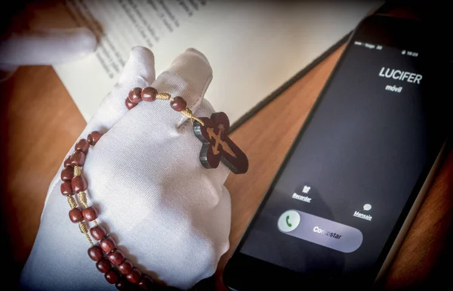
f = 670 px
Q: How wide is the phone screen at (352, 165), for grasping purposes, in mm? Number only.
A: 58
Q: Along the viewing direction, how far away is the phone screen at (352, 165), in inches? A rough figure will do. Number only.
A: 12
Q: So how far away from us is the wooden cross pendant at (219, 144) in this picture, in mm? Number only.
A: 288
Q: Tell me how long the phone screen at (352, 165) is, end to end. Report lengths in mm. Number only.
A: 113
